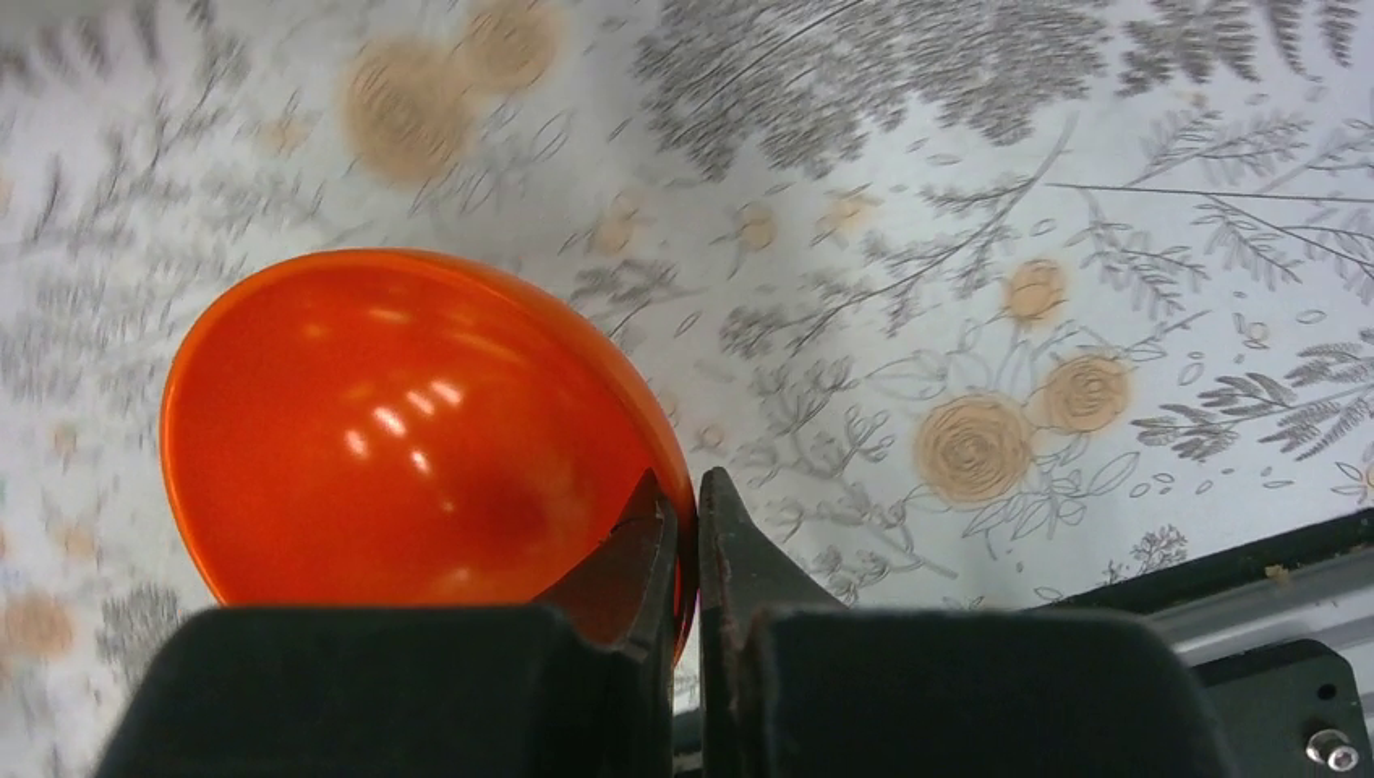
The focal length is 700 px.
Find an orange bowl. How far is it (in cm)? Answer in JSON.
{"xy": [417, 430], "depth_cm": 16.2}
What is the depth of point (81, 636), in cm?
27.6
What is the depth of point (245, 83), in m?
0.23
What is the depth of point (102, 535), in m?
0.27
